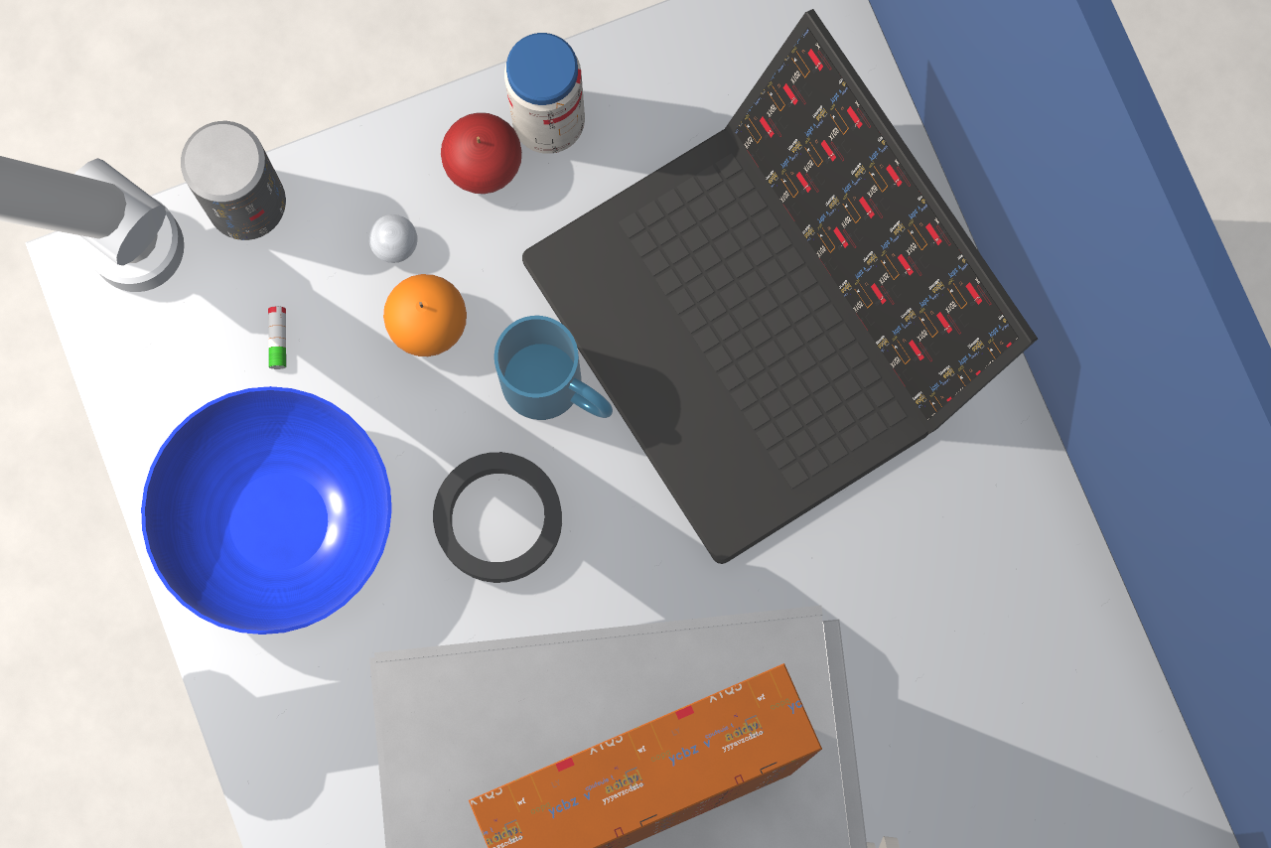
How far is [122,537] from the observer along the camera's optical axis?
2840mm

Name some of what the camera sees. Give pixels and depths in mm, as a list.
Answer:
- box (656,772): 1294 mm
- bowl (266,510): 1959 mm

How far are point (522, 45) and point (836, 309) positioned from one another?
1.100 ft

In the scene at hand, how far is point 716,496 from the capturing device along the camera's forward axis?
1.951 metres

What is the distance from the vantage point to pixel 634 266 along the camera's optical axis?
78.27 inches

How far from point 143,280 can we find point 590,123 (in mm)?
390

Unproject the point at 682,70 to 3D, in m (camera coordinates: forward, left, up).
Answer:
(2.033, -0.040, 0.296)

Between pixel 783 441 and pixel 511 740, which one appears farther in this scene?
pixel 783 441

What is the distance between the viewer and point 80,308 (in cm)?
199.6

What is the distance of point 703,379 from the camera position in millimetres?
1970

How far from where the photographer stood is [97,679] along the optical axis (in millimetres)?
2809

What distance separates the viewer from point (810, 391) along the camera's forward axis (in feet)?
6.455

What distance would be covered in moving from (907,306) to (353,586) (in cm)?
48.9

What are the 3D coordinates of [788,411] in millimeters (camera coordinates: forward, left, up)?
(1964, -124, 10)

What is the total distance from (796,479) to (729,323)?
0.459ft

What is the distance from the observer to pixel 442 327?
193.5 cm

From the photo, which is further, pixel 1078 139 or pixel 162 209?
pixel 162 209

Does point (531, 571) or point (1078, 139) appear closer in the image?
point (1078, 139)
